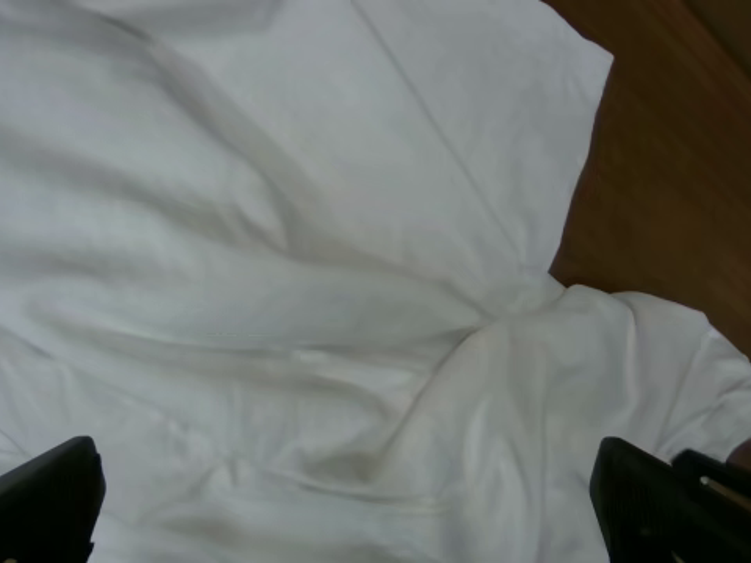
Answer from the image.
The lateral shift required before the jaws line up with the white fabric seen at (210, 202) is 2.5in left.
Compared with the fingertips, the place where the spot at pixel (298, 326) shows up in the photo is higher.
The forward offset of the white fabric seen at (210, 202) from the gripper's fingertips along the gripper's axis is 5.9in.
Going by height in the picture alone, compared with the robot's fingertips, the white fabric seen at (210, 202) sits higher.
